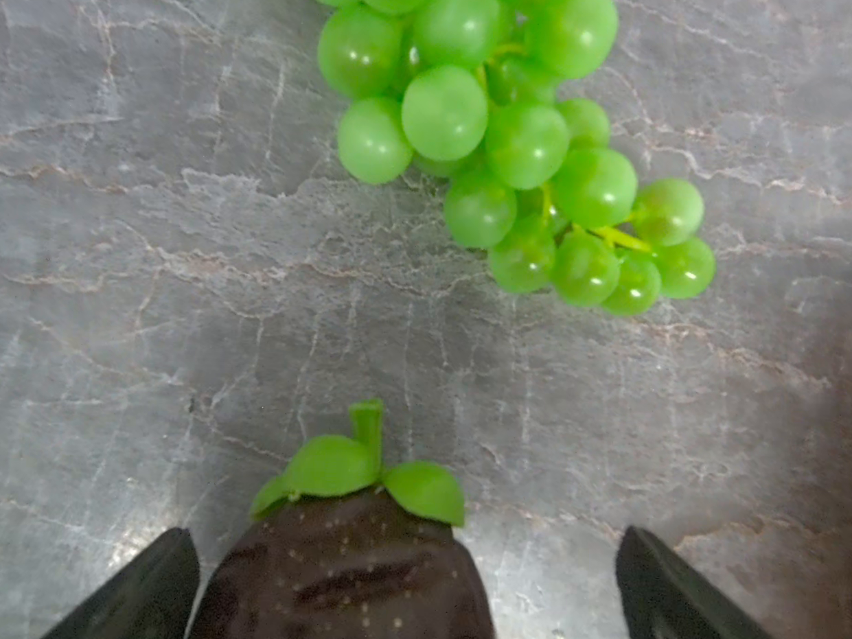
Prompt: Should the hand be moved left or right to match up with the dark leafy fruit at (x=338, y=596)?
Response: left

